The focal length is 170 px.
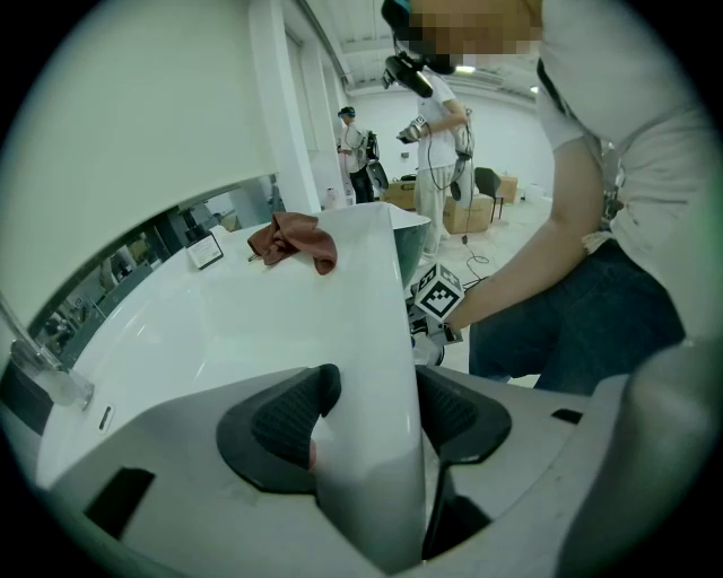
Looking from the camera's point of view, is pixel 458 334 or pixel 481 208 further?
pixel 481 208

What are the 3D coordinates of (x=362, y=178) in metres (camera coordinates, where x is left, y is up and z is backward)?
(0.011, 1.638, -2.320)

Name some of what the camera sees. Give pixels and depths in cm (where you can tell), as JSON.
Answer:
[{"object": "red-brown cloth", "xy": [297, 237], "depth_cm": 24.0}, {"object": "chrome faucet", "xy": [40, 362]}, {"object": "white countertop", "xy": [261, 329]}]

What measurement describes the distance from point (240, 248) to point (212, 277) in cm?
10.4

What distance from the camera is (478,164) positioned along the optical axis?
9.105 ft

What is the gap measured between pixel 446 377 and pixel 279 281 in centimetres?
22.6

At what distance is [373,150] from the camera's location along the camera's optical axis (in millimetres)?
2073

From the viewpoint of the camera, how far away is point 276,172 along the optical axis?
0.950 m

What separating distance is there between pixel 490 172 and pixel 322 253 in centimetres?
339.6

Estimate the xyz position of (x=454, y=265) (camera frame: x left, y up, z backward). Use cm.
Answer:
(-89.6, 20.9, -154.2)

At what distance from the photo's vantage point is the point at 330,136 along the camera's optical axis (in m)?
1.589

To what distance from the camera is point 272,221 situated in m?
0.289

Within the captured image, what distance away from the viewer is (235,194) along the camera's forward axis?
1.057 meters

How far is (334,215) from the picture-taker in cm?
33.7

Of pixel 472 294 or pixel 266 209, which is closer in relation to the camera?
pixel 472 294

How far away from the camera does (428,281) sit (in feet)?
0.948

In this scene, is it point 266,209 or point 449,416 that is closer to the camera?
point 449,416

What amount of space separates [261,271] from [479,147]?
458.0 centimetres
